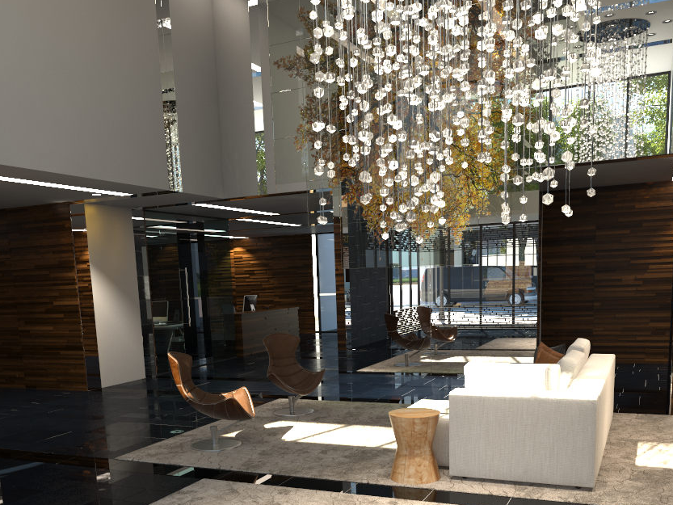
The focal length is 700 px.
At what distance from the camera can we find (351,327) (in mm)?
10088

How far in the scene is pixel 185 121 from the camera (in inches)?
402

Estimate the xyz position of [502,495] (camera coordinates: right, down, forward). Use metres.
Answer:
(1.17, 1.68, 4.68)

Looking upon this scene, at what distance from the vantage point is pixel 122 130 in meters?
8.96

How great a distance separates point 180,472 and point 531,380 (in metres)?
2.91

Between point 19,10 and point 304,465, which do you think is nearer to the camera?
point 304,465

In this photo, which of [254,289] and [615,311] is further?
[254,289]

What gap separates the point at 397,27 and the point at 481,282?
10.6 ft

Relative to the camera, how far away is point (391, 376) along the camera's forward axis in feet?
32.3

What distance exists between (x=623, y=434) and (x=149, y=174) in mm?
6475

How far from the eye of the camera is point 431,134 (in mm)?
3130

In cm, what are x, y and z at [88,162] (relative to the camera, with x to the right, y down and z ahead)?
(-286, -101, 836)

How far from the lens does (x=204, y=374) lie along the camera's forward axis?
11.8 m

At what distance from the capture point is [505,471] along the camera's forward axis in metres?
4.92

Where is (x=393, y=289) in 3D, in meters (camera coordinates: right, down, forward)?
(0.79, 0.52, 9.85)

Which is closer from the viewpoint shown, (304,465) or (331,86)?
(304,465)

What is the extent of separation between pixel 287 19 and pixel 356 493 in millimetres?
6585

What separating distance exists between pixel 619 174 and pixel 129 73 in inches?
263

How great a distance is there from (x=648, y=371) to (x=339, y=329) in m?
4.63

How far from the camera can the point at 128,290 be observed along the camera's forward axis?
37.4 ft

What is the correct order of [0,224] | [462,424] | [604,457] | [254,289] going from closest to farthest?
[462,424] → [604,457] → [0,224] → [254,289]

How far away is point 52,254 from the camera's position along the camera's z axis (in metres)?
10.6

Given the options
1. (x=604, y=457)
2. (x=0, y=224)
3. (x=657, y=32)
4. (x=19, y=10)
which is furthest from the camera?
(x=0, y=224)
